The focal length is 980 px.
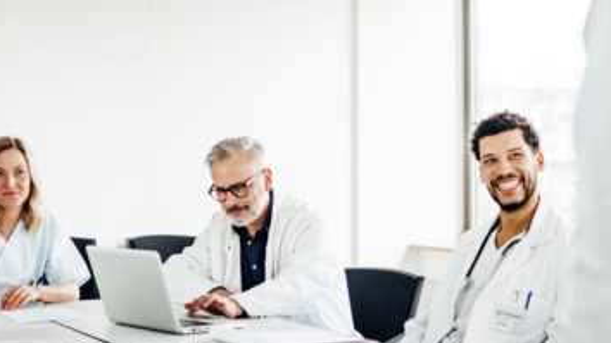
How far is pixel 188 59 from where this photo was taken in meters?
5.70

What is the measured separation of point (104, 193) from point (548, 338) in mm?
3091

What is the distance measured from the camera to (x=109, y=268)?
3.21 m

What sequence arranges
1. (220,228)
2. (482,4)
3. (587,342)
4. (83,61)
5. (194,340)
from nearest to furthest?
(587,342) → (194,340) → (220,228) → (83,61) → (482,4)

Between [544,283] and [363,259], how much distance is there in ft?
10.1

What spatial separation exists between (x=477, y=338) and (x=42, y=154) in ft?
9.92

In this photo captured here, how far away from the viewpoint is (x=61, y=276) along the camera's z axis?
427cm

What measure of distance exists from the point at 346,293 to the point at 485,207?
2676mm

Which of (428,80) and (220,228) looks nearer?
(220,228)

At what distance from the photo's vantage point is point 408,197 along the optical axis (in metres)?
6.25

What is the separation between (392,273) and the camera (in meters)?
3.80

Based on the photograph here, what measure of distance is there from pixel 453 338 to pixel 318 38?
3.11 metres

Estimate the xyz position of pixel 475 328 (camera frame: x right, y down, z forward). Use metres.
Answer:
(0.53, 0.49, 3.11)

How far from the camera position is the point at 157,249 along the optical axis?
536cm

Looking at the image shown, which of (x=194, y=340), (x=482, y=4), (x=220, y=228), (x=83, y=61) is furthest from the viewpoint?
(x=482, y=4)

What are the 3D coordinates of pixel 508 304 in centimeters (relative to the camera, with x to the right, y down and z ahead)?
(61, 41, 303)

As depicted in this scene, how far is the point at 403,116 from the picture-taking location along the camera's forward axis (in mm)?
6234

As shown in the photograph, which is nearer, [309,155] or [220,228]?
[220,228]

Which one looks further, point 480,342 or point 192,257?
point 192,257

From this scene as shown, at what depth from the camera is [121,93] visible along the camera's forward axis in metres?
5.52

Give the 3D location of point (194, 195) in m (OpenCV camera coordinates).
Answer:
(-0.65, 0.14, 5.67)

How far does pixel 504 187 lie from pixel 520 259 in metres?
0.29

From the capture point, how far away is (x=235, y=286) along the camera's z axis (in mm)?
4024
